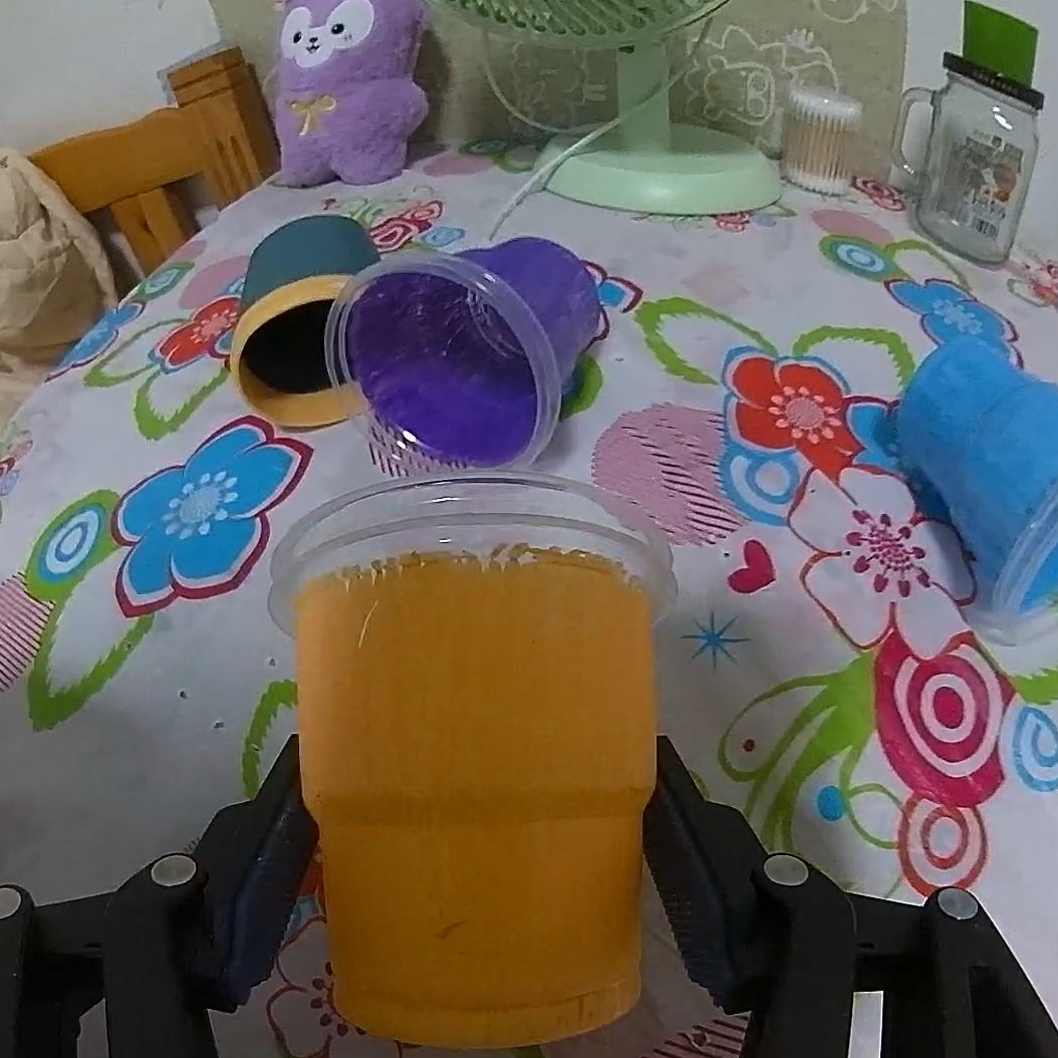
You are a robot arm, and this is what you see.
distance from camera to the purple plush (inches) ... 13.1
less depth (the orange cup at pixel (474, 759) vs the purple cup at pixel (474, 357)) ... orange cup
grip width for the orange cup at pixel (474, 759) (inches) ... 2.2
